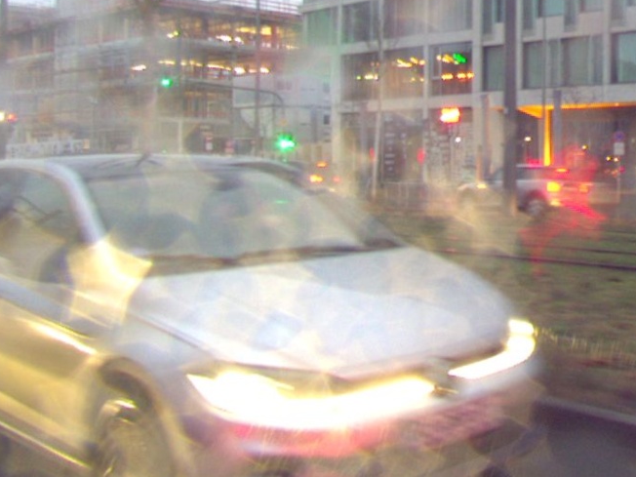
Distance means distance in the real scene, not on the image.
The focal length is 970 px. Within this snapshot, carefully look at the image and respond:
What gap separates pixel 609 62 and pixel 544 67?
4.07m

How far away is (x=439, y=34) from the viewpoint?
56.6 meters

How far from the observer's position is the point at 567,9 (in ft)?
152

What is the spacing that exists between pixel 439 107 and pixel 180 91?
991 inches

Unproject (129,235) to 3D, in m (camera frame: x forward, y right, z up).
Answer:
(6.82, -1.17, 0.03)

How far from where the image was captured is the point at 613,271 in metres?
10.8

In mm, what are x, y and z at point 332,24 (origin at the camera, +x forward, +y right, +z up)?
(64924, 961, 13735)

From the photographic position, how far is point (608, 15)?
43851mm

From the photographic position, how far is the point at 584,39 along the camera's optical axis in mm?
45117

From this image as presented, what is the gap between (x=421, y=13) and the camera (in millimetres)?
57738

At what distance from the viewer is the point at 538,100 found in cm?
4766

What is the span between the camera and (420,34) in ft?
189

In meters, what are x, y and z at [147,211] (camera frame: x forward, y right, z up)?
(6.79, -1.06, 0.19)

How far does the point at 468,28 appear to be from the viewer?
54.5 m
